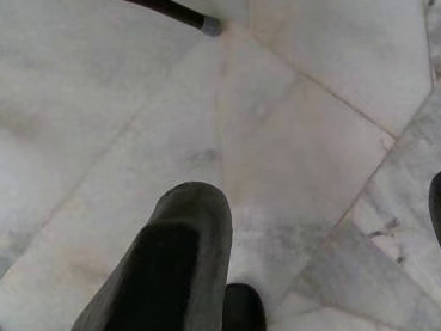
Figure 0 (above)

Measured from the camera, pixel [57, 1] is 72 cm away.
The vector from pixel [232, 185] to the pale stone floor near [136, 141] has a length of 14 cm.
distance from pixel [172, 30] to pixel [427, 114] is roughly 38 cm
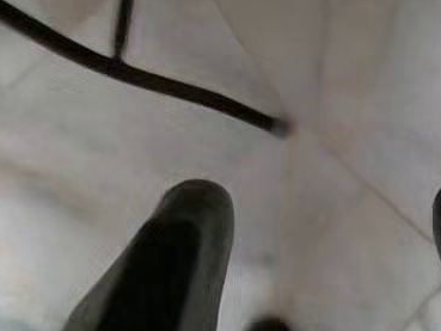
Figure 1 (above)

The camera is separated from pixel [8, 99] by 73 cm.
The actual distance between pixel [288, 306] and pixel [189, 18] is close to 43 cm.
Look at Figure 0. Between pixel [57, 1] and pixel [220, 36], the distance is 24 cm.
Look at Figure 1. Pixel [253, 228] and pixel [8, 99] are 40 cm apart.
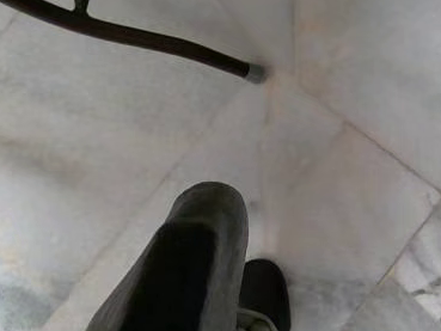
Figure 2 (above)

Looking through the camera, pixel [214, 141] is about 67 cm away.
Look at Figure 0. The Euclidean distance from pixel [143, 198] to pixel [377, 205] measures 31 cm.
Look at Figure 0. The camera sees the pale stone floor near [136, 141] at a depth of 68 cm.
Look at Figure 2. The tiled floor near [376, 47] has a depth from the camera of 66 cm.
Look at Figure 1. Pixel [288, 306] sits 63 cm from the camera.
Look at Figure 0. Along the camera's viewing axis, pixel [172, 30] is 70 cm out.
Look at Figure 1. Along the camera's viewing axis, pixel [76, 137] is 71 cm out.
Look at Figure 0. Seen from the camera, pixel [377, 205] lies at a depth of 63 cm.
